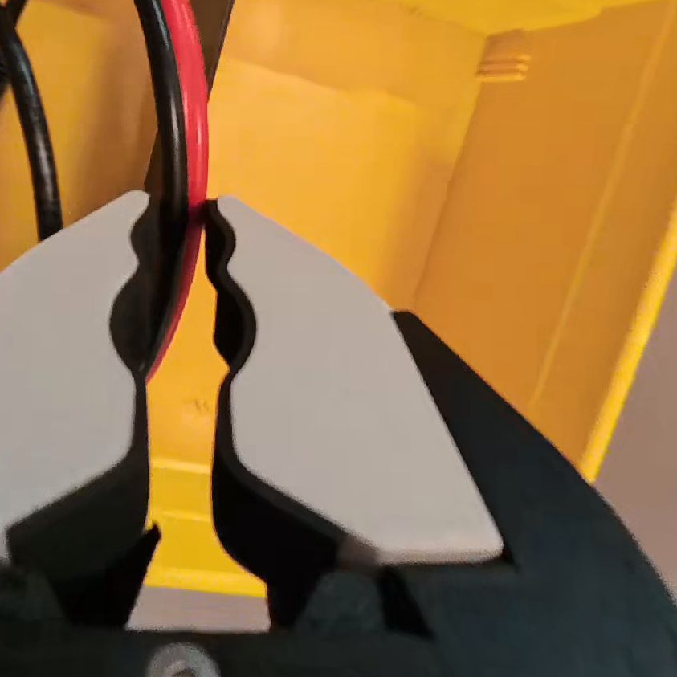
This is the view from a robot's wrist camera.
> depth check: the yellow bin at (x=583, y=218) vs the black divider at (x=228, y=1), which is farther
the yellow bin
> From the camera, how far is the spot at pixel (x=50, y=470)?
about 69 mm
> What distance is the spot at pixel (x=327, y=120) from the camera at?
about 265 mm
> I need to know which of the spot at pixel (x=462, y=222) and the spot at pixel (x=106, y=483) is farther from the camera.
the spot at pixel (x=462, y=222)
